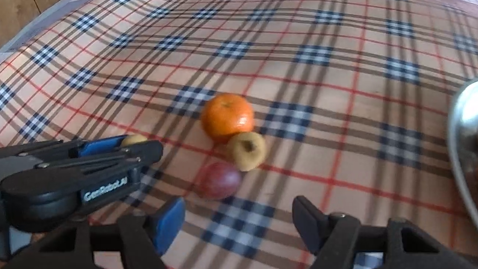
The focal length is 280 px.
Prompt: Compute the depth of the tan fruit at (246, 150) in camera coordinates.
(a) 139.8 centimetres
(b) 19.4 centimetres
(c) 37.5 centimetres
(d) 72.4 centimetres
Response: b

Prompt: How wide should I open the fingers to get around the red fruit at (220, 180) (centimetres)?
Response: 2.9 centimetres

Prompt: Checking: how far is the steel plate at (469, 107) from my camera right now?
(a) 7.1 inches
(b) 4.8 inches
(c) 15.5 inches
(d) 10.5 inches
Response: a

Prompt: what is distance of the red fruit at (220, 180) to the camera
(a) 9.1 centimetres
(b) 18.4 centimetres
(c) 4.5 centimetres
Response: b

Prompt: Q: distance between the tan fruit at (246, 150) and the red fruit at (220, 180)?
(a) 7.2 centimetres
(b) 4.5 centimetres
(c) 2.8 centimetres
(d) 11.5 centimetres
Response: c

